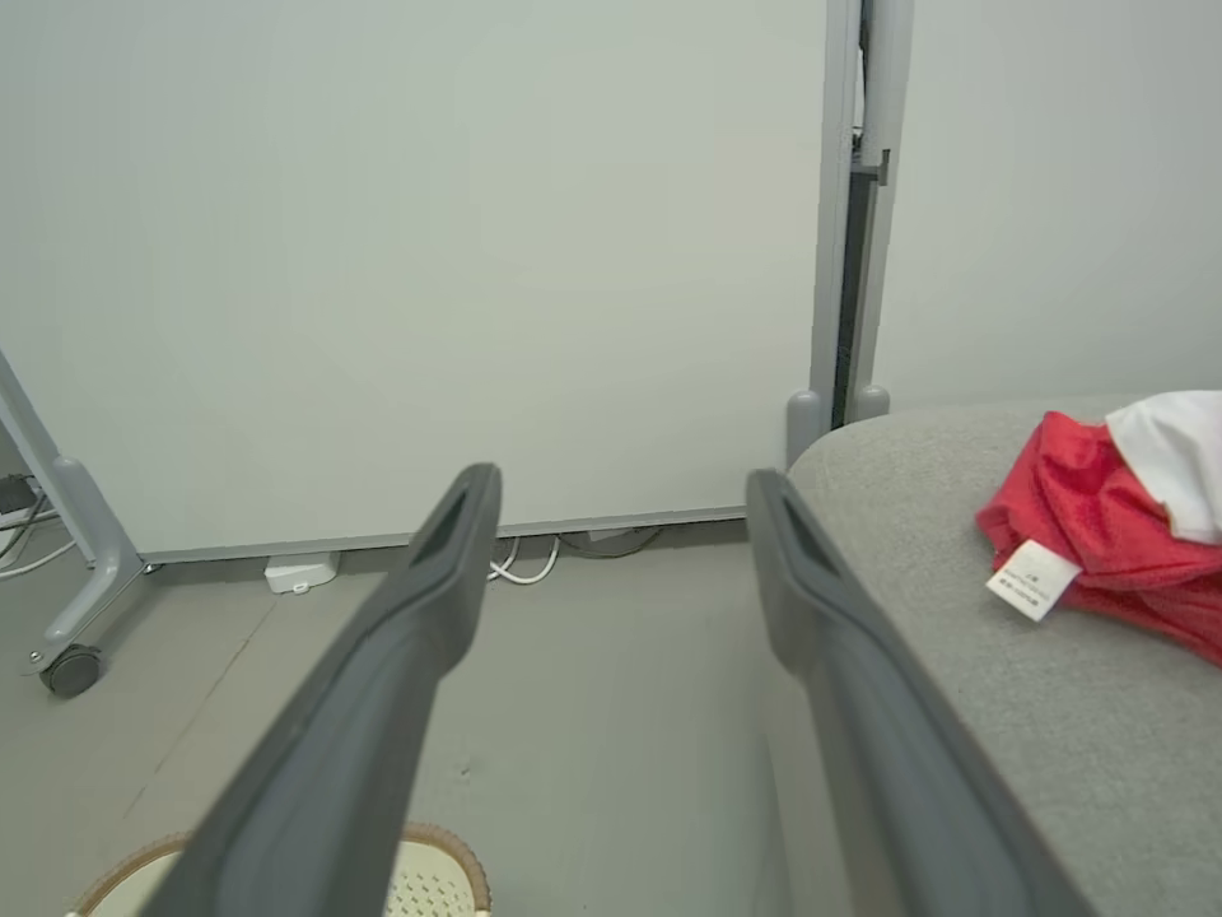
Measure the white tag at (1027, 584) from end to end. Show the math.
Actual span ~ 3.0 cm
Edge pixels: (1012, 604), (1053, 552)
Span in the image = sqrt((1053 - 1012)**2 + (604 - 552)**2) = 66 px
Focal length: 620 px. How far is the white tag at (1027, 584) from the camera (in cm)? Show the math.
Depth = focal length * actual span / span in the image = 620 * 3.0 / 66 = 28.2 cm
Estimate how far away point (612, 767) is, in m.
0.61
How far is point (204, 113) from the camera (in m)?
0.59
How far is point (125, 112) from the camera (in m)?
0.58
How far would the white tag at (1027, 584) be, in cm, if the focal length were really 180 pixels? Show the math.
Depth = focal length * actual span / span in the image = 180 * 3.0 / 66 = 8.2 cm
